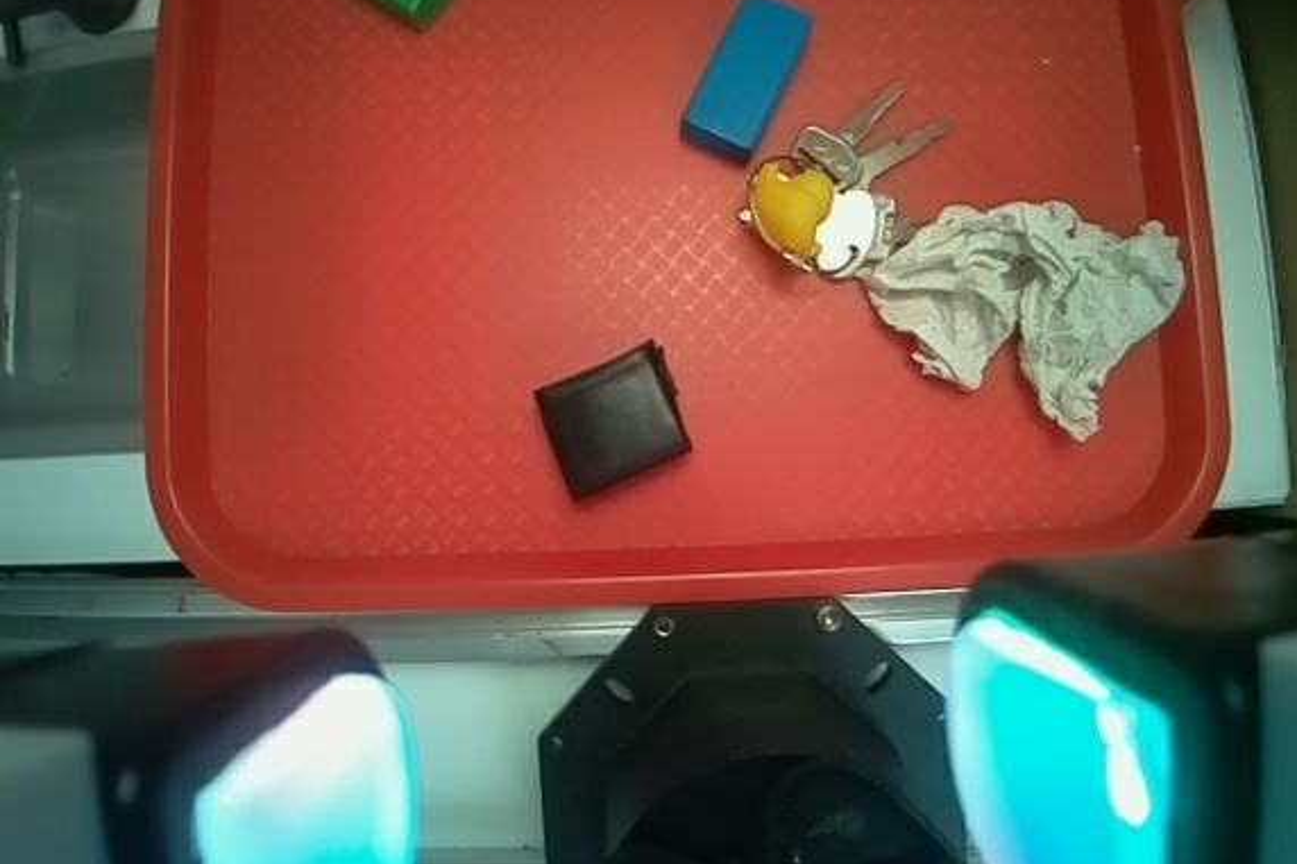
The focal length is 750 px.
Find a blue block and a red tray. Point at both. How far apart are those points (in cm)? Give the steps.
Blue block: pixel (749, 75), depth ≈ 28.2 cm
Red tray: pixel (343, 536), depth ≈ 28.1 cm
Gap in the image plane ≈ 23.4 cm
Depth gap = 28.2 - 28.1 = 0.1 cm
Total distance = sqrt(gap in the image plane^2 + depth gap^2) = sqrt(23.4^2 + 0.1^2) = 23.4 cm
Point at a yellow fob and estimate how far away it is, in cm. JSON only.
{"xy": [821, 198], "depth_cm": 26.9}
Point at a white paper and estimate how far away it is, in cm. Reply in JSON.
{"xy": [1035, 298], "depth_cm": 26.9}
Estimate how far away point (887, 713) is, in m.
0.265
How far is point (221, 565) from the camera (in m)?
0.270
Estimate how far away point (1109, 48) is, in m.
0.296
